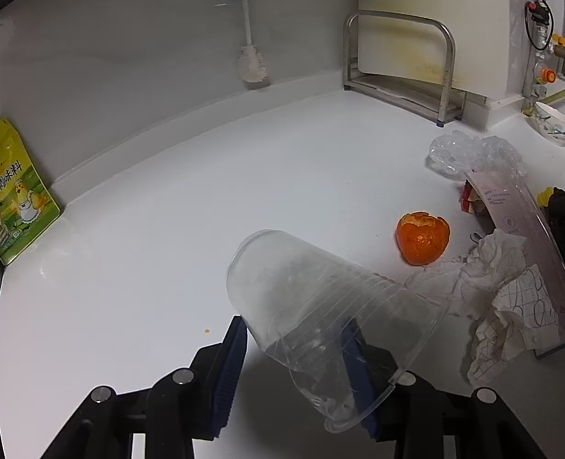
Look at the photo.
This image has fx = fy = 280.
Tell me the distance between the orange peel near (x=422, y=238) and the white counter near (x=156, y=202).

25.9 cm

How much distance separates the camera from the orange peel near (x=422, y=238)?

17.7 cm

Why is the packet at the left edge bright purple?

It isn't purple; it's yellow and green.

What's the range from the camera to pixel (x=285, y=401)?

13.7 cm

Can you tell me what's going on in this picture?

A black gripper is around a clear plastic cup lying on its side on a white counter, with an orange peel, crumpled tissues and other odds and ends nearby.

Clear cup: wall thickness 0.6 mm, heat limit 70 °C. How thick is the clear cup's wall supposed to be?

0.6 mm

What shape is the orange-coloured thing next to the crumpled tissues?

Roughly round, like a ball.

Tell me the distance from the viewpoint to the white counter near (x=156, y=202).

28.6 cm

